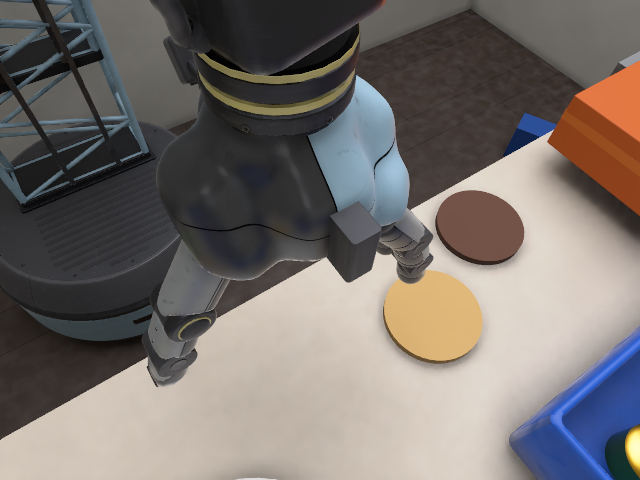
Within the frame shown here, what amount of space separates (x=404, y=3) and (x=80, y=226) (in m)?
1.58

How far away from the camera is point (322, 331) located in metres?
0.52

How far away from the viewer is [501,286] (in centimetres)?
56.0

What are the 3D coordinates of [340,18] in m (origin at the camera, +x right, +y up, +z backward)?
(0.006, 0.068, -0.145)

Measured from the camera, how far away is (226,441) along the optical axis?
1.497ft

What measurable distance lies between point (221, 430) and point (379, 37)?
6.348 ft

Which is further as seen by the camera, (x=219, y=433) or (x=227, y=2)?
(x=219, y=433)

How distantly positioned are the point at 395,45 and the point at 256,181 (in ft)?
6.88

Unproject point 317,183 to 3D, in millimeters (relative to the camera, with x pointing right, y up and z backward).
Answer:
(-1, 21, -178)

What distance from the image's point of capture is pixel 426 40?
210.1cm

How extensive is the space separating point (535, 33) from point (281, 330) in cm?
204.6

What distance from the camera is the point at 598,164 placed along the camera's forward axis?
58.8 cm

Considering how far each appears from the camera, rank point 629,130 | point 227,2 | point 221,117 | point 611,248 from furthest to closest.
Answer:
point 611,248
point 629,130
point 221,117
point 227,2

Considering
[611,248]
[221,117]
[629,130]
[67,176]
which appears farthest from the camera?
[67,176]

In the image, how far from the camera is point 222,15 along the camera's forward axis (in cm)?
12.5

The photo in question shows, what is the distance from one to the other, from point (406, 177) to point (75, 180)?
1.17 m

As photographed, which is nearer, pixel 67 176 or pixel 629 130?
pixel 629 130

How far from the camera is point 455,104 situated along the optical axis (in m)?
1.87

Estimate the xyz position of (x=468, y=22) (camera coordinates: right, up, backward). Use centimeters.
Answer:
(69.1, 101.2, -218.8)

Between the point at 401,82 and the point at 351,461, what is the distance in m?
1.75

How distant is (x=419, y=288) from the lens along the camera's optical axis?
0.54 metres

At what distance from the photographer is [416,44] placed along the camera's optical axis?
2083 mm

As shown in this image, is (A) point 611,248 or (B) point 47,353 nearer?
(A) point 611,248
